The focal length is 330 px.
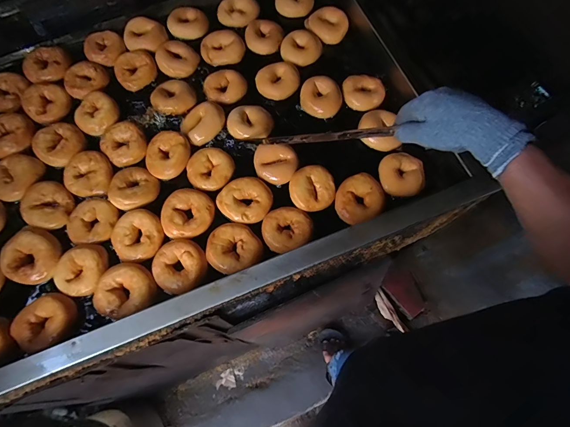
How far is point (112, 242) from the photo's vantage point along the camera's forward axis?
0.66m

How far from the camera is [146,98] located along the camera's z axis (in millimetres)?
801

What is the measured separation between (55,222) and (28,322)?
195mm

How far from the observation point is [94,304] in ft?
2.04

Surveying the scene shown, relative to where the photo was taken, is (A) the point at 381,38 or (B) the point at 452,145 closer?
(B) the point at 452,145

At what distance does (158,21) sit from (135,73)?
0.578 feet

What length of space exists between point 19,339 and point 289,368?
0.89 meters

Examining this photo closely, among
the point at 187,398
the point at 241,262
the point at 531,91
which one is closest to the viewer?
the point at 241,262

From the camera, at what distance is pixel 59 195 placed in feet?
2.27

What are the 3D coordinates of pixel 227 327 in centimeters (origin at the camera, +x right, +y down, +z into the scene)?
(-12.7, 25.6, 73.6)

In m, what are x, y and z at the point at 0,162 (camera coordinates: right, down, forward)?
(-0.615, -0.110, 0.714)

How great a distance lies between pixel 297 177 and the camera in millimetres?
688

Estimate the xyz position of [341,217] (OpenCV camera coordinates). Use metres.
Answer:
(0.116, 0.008, 0.679)

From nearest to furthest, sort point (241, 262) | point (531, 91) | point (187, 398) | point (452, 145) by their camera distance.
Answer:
point (452, 145)
point (241, 262)
point (531, 91)
point (187, 398)

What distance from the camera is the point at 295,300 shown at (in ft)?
2.61

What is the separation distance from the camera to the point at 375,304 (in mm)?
1287

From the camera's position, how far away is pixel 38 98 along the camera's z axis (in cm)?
77.2

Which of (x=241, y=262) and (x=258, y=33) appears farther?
(x=258, y=33)

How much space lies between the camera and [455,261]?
3.116 ft

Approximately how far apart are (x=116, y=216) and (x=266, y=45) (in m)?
0.55

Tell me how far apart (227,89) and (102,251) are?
45.9 centimetres

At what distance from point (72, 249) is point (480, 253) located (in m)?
0.94

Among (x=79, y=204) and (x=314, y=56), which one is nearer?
(x=79, y=204)
